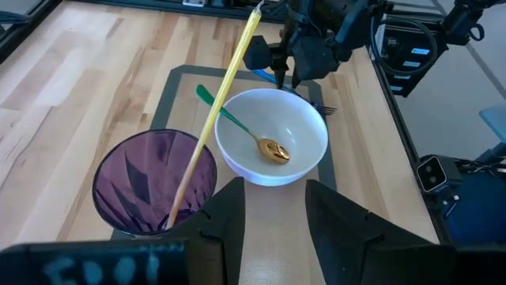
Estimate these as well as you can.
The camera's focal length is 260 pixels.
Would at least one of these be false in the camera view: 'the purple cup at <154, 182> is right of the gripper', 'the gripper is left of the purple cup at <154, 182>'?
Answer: yes
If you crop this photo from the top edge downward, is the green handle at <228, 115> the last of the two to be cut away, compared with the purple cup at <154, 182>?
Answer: no
